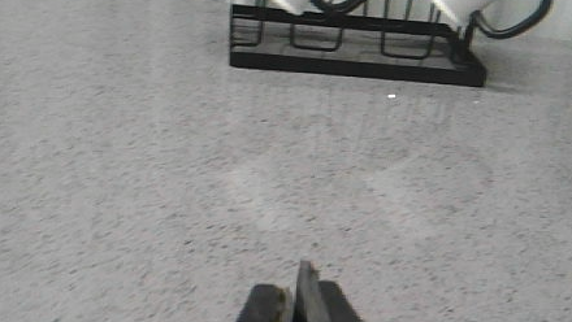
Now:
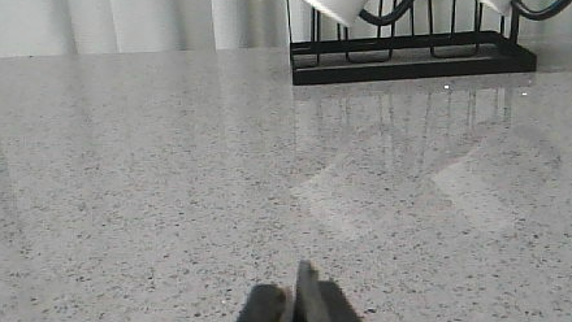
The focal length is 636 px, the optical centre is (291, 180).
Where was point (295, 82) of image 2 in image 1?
[232, 62]
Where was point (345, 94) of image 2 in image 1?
[283, 88]
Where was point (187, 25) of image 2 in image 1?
out of view
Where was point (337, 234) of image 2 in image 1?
hidden
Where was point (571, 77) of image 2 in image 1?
[518, 101]
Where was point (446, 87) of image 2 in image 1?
[391, 96]
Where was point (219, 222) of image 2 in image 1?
[119, 275]
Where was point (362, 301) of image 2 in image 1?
out of view
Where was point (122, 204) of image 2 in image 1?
[9, 230]
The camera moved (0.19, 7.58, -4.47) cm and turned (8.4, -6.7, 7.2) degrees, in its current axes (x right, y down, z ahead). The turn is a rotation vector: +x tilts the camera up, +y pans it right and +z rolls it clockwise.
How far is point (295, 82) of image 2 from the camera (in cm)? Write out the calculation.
Match in image 1: (232, 62)
Lens distortion: small
Corrected for the turn = (232, 62) rotated by (-8.4, 6.7, -7.2) degrees = (299, 160)
Disparity in y = 160 − 82 = 78 px
Pixels from centre = 160 − 180 = -20 px
Depth = (focal length × move down − pixels from centre × move ahead) ÷ disparity = (636 × 7.58 − (-20) × (-4.47)) ÷ 78 = (4820.88 − 89.4) ÷ 78 = 4731.48 ÷ 78 = 60.7 cm
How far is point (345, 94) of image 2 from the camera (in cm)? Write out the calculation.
Match in image 1: (283, 88)
Lens distortion: small
Corrected for the turn = (283, 88) rotated by (-8.4, 6.7, -7.2) degrees = (352, 179)
Disparity in y = 179 − 94 = 85 px
Pixels from centre = 179 − 180 = -1 px
Depth = (focal length × move down − pixels from centre × move ahead) ÷ disparity = (636 × 7.58 − (-1) × (-4.47)) ÷ 85 = (4820.88 − 4.47) ÷ 85 = 4816.41 ÷ 85 = 56.7 cm
